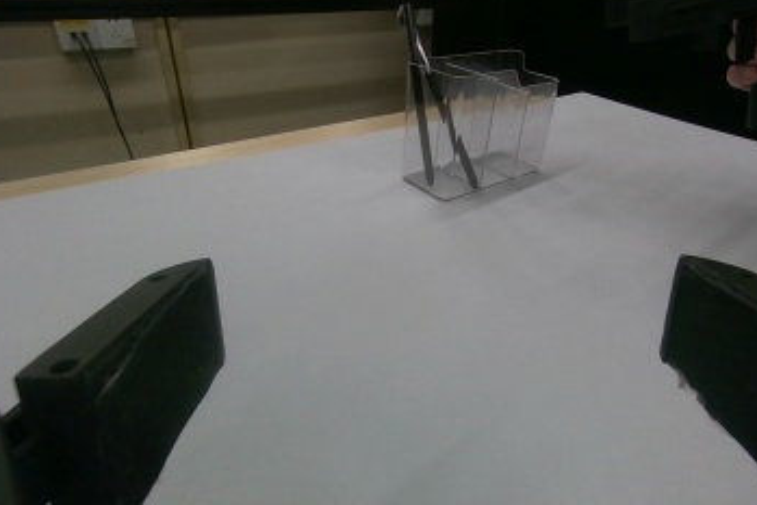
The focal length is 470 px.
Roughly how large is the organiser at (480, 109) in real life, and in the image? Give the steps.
Physical size: about 12.2 cm
Edge pixels: (480, 53), (480, 189)
Size in the image = 189 - 53 = 136 px
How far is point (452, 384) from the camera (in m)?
0.223
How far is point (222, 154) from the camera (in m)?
0.498
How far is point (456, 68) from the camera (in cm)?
38.5
